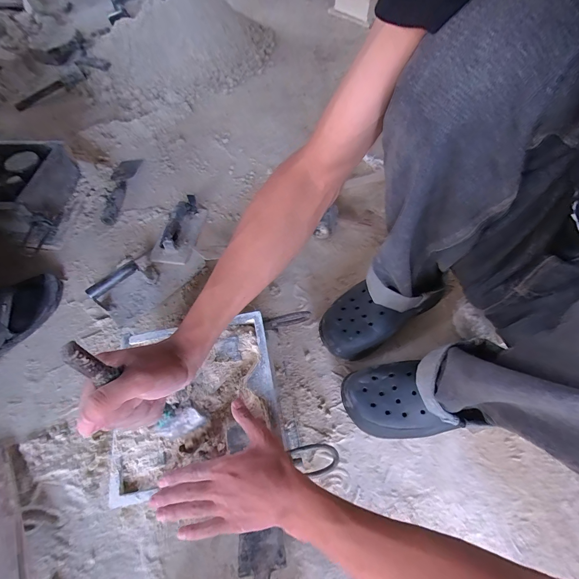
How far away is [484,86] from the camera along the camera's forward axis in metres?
0.172

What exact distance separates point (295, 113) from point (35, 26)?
1.149 metres

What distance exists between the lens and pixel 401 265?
1.207 feet

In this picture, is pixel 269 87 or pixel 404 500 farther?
pixel 269 87

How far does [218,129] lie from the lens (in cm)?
95.2

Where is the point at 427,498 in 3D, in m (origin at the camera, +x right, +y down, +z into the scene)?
(0.213, 0.323, 0.454)

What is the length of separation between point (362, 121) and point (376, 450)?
0.488 meters

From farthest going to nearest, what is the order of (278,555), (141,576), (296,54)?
1. (296,54)
2. (141,576)
3. (278,555)

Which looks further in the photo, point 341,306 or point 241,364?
point 341,306

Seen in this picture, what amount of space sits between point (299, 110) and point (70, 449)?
1146 mm

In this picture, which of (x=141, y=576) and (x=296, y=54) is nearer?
(x=141, y=576)

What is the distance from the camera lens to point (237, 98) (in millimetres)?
1049

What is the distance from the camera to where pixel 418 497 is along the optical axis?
1.496 ft

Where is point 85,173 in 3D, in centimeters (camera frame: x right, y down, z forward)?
(-54.4, -30.9, 78.3)

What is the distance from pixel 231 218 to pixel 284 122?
0.484 meters

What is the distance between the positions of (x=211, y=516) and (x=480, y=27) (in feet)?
1.617

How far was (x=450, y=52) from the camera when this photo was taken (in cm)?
17.8

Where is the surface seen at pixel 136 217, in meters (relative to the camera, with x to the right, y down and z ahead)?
(-0.395, -0.187, 0.760)

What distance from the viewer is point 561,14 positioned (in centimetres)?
14.3

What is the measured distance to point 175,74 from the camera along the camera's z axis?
1.043 m

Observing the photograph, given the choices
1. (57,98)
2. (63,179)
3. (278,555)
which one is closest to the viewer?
(278,555)

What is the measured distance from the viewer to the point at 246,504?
33.0 centimetres

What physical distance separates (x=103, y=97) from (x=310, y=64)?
2.615 feet
